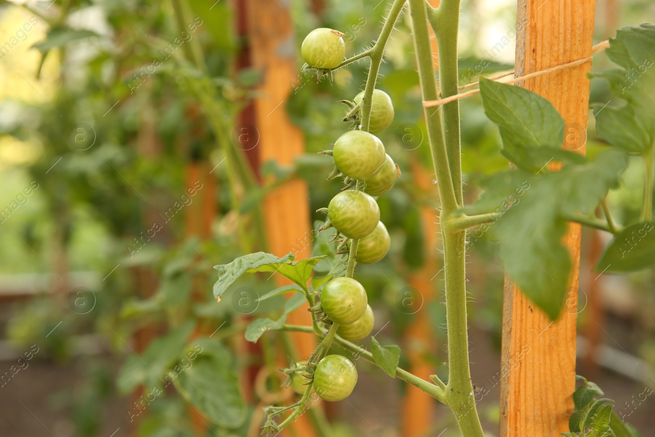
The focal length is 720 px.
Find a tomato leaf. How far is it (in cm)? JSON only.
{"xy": [549, 225], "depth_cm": 28.2}
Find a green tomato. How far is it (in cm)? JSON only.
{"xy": [353, 213], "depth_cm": 35.1}
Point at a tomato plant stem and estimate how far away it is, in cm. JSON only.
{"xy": [368, 356], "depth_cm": 40.3}
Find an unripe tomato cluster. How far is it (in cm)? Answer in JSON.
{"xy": [352, 219], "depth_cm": 35.1}
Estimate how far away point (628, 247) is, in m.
0.333
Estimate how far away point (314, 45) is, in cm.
35.9
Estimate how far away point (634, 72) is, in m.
0.351
